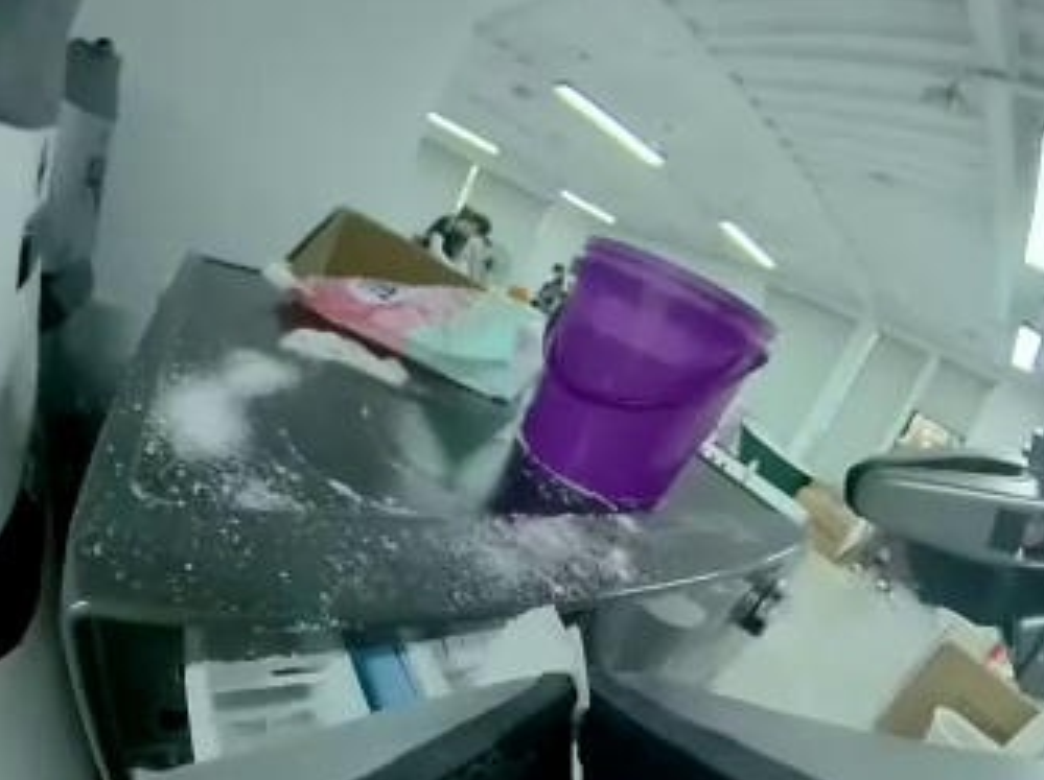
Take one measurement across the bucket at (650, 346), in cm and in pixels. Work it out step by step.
Physical size ~ 13.1 cm
Edges: (550, 338), (715, 421)
Size in the image = sqrt((715 - 550)**2 + (421 - 338)**2) = 185 px
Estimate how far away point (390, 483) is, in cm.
23.3
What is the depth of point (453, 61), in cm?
122.9
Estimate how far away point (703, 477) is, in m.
0.515
